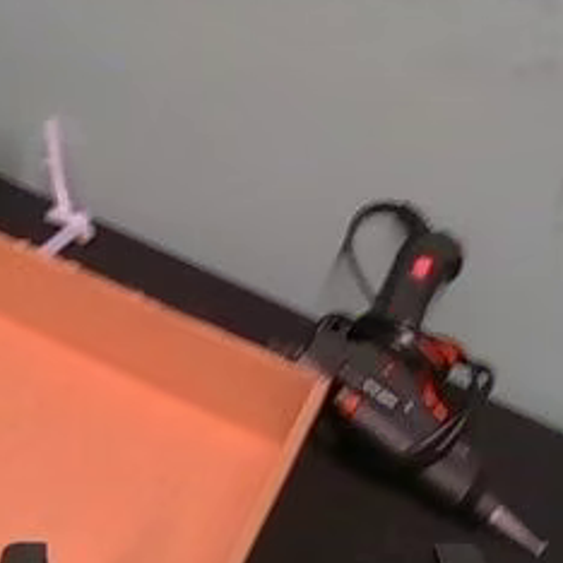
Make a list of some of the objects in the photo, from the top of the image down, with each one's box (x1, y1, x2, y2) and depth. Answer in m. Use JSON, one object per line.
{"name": "white zip tie", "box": [38, 118, 96, 255], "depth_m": 0.478}
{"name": "black heat gun", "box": [298, 202, 546, 556], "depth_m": 0.385}

